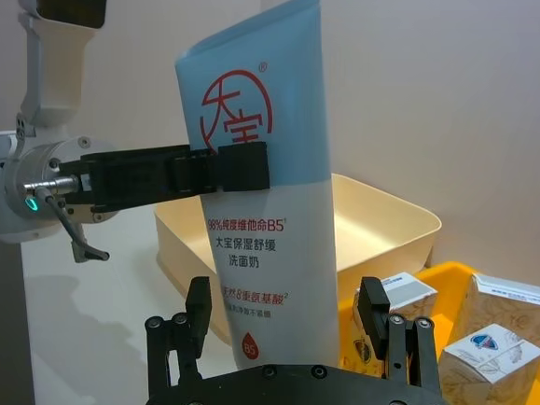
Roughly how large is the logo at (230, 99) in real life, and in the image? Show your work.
Real size ≈ 2.4 cm
Endpoints: (224, 74), (242, 142)
Size in the image = √((242 − 224)² + (142 − 74)²) = 70 px
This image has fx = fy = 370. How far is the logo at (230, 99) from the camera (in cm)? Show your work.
Distance from the camera = focal length × real size ÷ size in the image = 370 × 2.4 ÷ 70 = 12.7 cm
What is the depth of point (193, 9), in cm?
70.1
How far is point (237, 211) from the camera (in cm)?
13.9
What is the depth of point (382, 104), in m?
0.562
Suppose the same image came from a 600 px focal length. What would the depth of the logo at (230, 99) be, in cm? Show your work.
Distance from the camera = focal length × real size ÷ size in the image = 600 × 2.4 ÷ 70 = 20.6 cm
